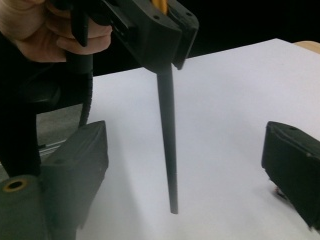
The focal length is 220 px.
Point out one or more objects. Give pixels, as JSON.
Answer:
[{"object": "brush handle", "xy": [169, 145]}]

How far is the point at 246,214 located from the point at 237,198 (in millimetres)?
18

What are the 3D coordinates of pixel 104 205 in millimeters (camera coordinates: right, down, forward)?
(-61, 94, 240)

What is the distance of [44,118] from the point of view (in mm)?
1757

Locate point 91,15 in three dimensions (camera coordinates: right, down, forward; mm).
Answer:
(-35, -53, 110)

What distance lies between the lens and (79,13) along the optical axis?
4.83 inches

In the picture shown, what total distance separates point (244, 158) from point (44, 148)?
147.9cm

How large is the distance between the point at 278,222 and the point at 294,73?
31.5 centimetres

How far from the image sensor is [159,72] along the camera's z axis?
0.324 feet

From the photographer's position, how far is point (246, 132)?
29.9 centimetres

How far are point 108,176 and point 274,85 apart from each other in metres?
0.321

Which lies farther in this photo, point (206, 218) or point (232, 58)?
point (232, 58)

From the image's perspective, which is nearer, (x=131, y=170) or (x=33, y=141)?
(x=131, y=170)

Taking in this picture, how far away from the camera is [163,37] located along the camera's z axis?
8.7 centimetres

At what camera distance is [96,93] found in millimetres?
453

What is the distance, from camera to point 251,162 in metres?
0.258

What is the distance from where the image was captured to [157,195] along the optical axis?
0.241m

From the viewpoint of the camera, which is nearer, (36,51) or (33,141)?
(36,51)
